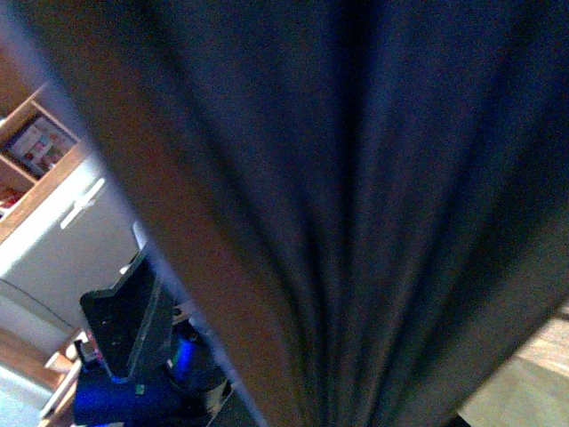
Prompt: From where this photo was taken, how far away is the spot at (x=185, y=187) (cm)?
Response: 6.4 cm or so.

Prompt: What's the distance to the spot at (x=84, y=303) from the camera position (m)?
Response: Looks like 0.175 m.

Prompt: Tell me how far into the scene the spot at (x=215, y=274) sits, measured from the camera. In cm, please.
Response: It's roughly 6.8 cm from the lens.

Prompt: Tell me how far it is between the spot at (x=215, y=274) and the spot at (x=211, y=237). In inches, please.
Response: Looks like 0.3 in.

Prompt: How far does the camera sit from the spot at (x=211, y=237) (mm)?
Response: 67 mm from the camera.

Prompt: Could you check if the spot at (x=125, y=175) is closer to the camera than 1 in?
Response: No.

